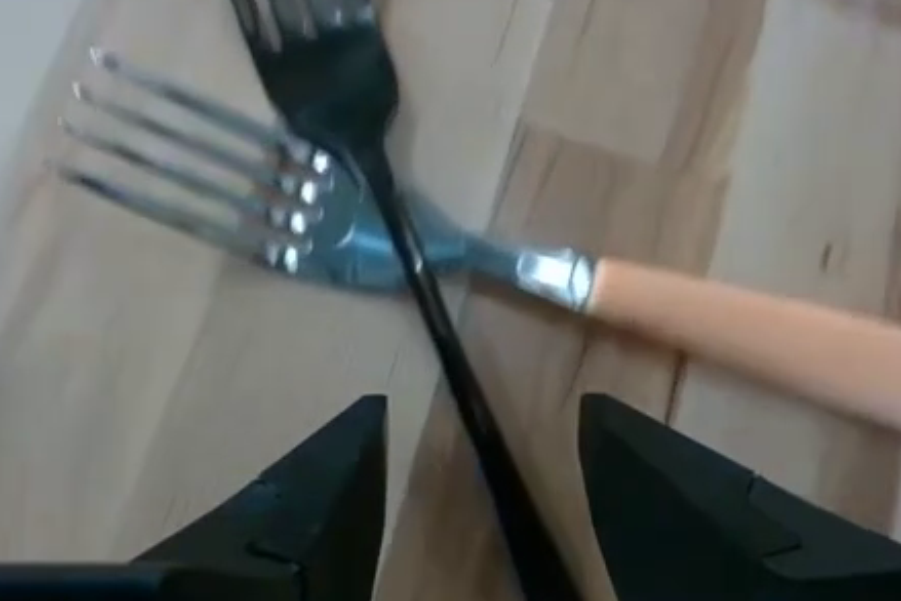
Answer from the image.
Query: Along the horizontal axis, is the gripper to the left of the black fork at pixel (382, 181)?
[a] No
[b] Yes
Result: a
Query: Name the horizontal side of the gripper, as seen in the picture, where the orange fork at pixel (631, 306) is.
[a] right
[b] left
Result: a
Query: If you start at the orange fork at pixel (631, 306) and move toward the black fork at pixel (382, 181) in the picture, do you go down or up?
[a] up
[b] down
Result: a
